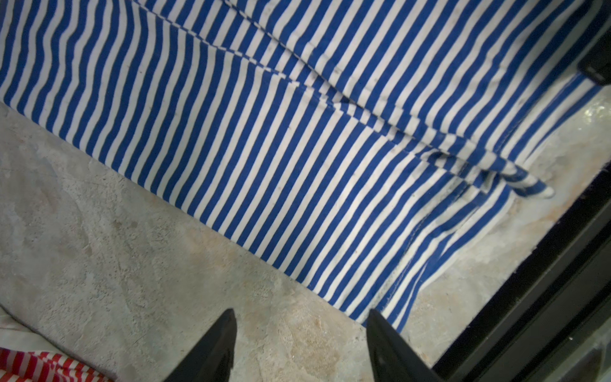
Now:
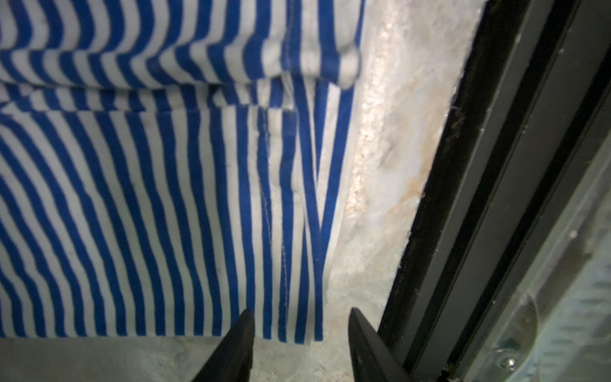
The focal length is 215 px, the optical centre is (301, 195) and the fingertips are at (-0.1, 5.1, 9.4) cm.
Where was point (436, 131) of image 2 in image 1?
[586, 181]
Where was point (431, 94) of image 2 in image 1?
[594, 155]
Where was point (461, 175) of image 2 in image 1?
[585, 225]
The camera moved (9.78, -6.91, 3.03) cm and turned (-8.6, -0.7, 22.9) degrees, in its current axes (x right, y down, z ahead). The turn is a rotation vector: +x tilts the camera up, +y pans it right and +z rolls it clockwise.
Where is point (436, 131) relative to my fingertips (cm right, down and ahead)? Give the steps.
In image 1: (586, 181)
Lens distortion: small
Without the rotation = (586, 181) rotated by (8.6, 0.7, -22.9) degrees = (575, 28)
Parallax in x = 575 - 436 = 139 px
Pixels from centre = 575 - 301 = 274 px
Depth = (focal length × move right - pixels from centre × move ahead) / parallax = (215 × 9.78 - 274 × 3.03) / 139 = (2102.7 - 830.22) / 139 = 1272.48 / 139 = 9.2 cm
Right of the camera = (x - centre x) × depth / focal length = (436 - 301) × 9.2 / 215 = 5.8 cm
Down from the camera = (y - centre y) × depth / focal length = (131 - 195) × 9.2 / 215 = -2.7 cm
From the fingertips = (right, down, depth) - fingertips = (5.8, -2.7, 9.2) - (-0.1, 5.1, 9.4) = (5.9, -7.8, -0.2) cm
Would the fingertips close on that exact spot? no
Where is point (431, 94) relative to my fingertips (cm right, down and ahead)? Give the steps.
In image 1: (594, 155)
Lens distortion: small
Without the rotation = (594, 155) rotated by (8.6, 0.7, -22.9) degrees = (578, -5)
Parallax in x = 578 - 431 = 147 px
Pixels from centre = 578 - 301 = 277 px
Depth = (focal length × move right - pixels from centre × move ahead) / parallax = (215 × 9.78 - 277 × 3.03) / 147 = (2102.7 - 839.31) / 147 = 1263.39 / 147 = 8.6 cm
Right of the camera ≈ 5.2 cm
Down from the camera ≈ -3.8 cm
From the fingertips = (right, down, depth) - fingertips = (5.2, -3.8, 8.6) - (-0.1, 5.1, 9.4) = (5.3, -8.9, -0.8) cm
Would the fingertips close on that exact spot? no
